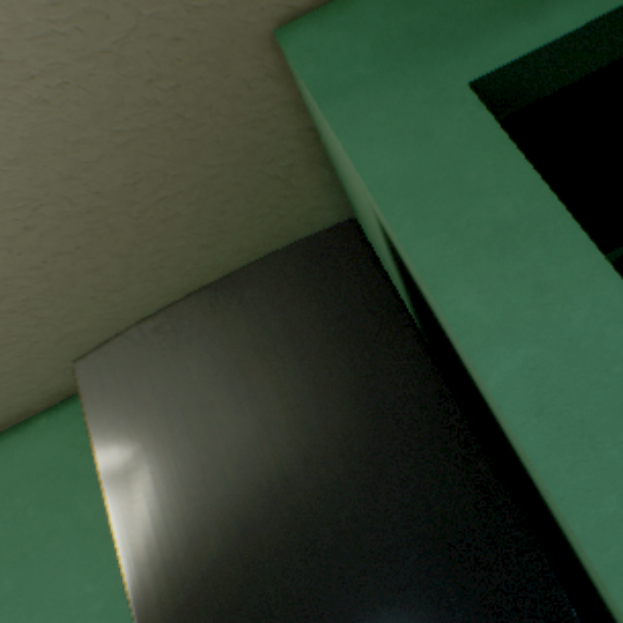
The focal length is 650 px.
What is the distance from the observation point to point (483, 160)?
45.0 inches

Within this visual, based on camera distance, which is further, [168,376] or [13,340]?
[13,340]

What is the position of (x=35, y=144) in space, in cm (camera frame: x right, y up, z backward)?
(-55, 33, -155)

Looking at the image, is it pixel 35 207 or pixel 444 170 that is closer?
pixel 444 170

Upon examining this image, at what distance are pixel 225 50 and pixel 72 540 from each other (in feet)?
4.38

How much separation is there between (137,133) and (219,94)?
199 mm

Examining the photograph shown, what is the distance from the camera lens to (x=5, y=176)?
1.58 metres

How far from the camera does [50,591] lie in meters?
1.84

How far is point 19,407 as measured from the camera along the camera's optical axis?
2134 millimetres

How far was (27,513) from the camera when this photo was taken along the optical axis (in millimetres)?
2002

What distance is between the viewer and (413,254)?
3.57 ft

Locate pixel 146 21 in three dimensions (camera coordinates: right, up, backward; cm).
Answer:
(-30, 55, -143)

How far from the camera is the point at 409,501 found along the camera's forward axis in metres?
0.94

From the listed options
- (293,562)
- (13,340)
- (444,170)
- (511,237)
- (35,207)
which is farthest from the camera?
(13,340)

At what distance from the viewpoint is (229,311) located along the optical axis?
4.06 feet

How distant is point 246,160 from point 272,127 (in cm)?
11

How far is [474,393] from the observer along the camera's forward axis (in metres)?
1.13

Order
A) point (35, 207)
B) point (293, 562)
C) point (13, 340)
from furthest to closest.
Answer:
point (13, 340) → point (35, 207) → point (293, 562)

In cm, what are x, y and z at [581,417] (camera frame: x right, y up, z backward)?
(38, -15, -84)

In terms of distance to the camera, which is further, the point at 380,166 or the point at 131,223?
the point at 131,223

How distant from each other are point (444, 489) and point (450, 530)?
0.06 metres

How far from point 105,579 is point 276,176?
45.5 inches

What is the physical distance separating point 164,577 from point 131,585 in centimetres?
6
